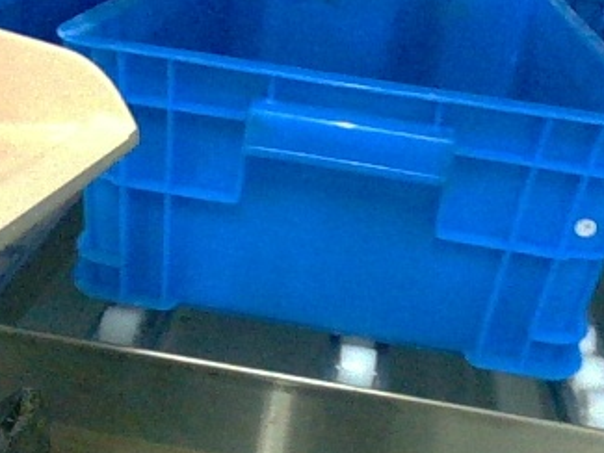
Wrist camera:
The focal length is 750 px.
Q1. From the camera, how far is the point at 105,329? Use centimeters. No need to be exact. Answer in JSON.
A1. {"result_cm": 44}

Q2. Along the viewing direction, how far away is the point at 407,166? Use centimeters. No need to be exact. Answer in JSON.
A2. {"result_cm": 37}

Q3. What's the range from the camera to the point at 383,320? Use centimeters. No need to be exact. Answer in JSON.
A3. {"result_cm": 44}

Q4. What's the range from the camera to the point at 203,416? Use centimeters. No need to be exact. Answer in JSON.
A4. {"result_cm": 40}

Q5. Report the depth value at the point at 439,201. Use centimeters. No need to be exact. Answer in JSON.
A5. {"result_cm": 40}

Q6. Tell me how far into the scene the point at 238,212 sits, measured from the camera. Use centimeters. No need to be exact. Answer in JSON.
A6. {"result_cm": 41}

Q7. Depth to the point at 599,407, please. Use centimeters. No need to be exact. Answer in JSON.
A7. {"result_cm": 44}

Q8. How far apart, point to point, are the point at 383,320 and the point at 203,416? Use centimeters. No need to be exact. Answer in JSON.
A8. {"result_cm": 12}

